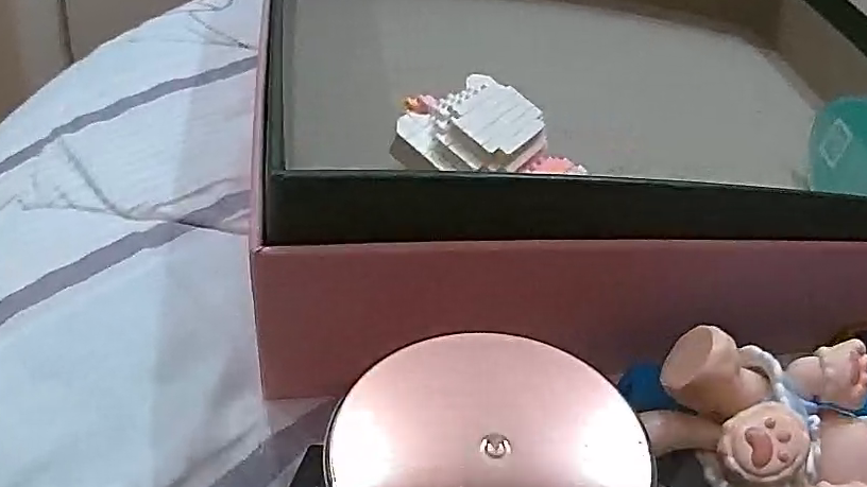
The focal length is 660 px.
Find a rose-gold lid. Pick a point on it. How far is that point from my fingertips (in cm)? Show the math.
Where the fingertips would meet: pixel (464, 462), depth ≈ 13.1 cm
Rose-gold lid: pixel (490, 468), depth ≈ 8.5 cm
Forward = object depth - fingertip depth = 8.5 - 13.1 = -4.6 cm
Right of the fingertips ≈ 0.3 cm
Down from the fingertips ≈ -1.1 cm
Straight-line distance = √(forward² + right² + down²) = √((-4.6)² + 0.3² + (-1.1)²) = 4.7 cm
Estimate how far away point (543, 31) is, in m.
0.272
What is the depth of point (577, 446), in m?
0.089
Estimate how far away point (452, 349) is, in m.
0.099
